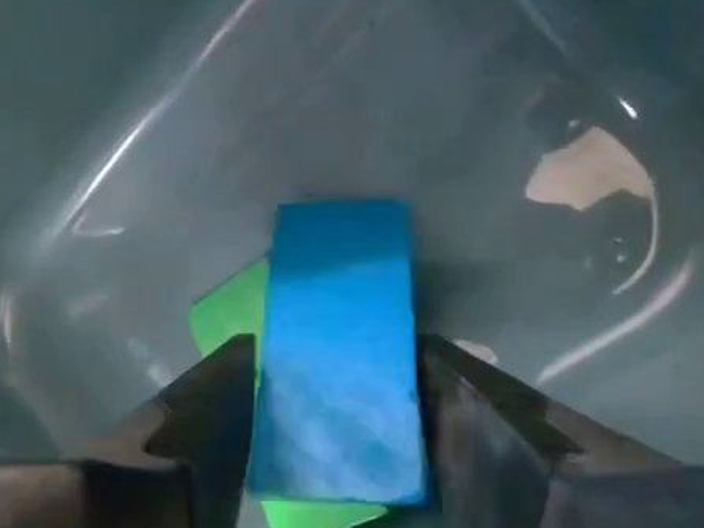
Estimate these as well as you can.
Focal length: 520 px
The depth gap between the spot at x=446, y=492 and the farther green block at pixel x=235, y=305 is 37 millimetres.
The distance between the camera and the blue bar block at pixel x=336, y=346 comes out to 97 millimetres.
Measured from the camera, the spot at x=520, y=95 is 110 millimetres away.
Between the spot at x=283, y=138 and the spot at x=676, y=111, the one closer to the camera is the spot at x=676, y=111.
Going straight from the blue bar block at pixel x=336, y=346 to the green block at pixel x=235, y=305 covers 41 millimetres.
